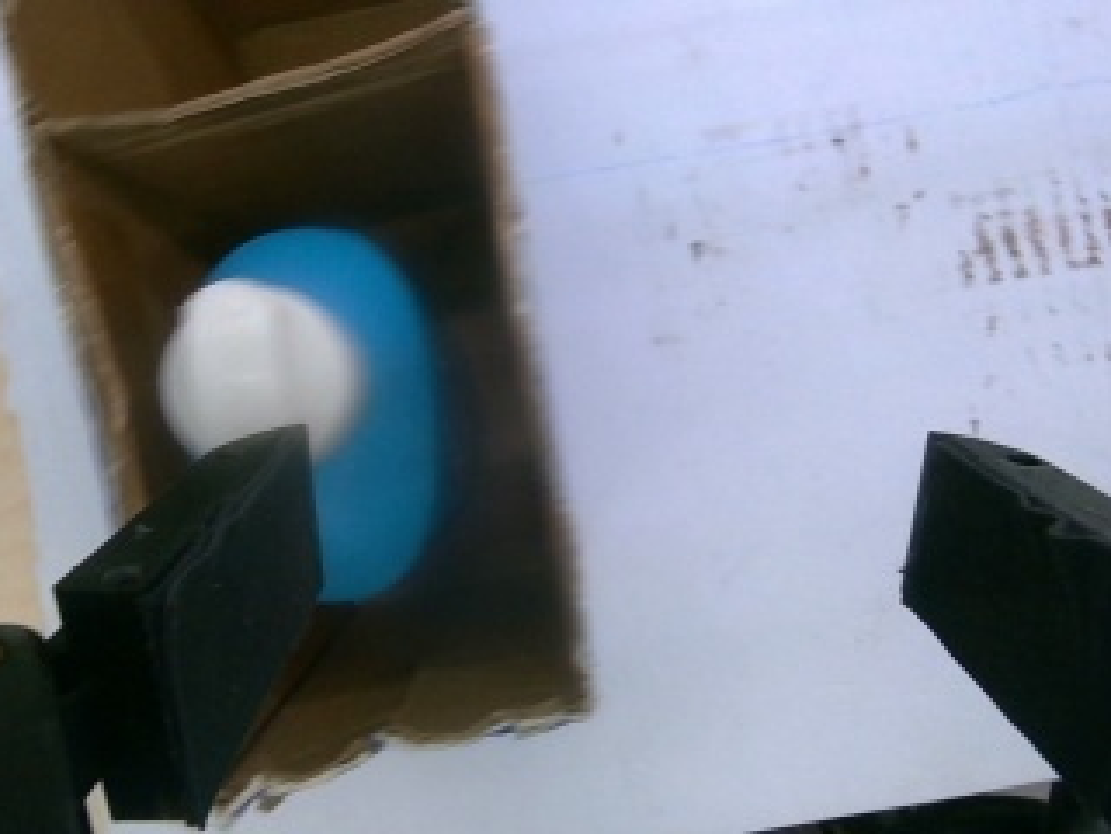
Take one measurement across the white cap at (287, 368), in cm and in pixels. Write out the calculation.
True span ≈ 3.3 cm
Opposite edges: (161, 365), (359, 370)
Apparent span = √((359 − 161)² + (370 − 365)²) = 198 px
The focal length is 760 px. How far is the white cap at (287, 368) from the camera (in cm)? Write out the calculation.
Distance from the camera = focal length × true span ÷ apparent span = 760 × 3.3 ÷ 198 = 12.7 cm
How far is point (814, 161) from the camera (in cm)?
32.4
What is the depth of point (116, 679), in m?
0.066
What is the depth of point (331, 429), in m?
0.134
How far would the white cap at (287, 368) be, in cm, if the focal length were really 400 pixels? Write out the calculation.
Distance from the camera = focal length × true span ÷ apparent span = 400 × 3.3 ÷ 198 = 6.7 cm
